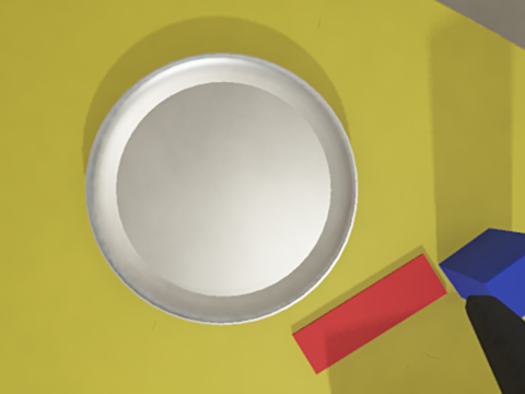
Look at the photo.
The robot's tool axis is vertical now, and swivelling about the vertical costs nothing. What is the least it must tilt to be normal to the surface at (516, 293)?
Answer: 0°
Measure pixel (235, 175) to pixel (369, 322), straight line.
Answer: 132 mm
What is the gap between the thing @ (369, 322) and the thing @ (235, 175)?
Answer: 21 mm
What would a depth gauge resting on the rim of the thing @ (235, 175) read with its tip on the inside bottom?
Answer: 11 mm
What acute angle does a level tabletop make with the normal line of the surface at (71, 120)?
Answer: 90°
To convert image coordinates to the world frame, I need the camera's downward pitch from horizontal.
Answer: 89°
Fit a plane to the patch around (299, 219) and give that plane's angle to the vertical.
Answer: 90°
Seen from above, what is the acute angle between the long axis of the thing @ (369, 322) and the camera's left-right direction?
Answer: 32°
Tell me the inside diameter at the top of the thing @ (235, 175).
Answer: 174 mm
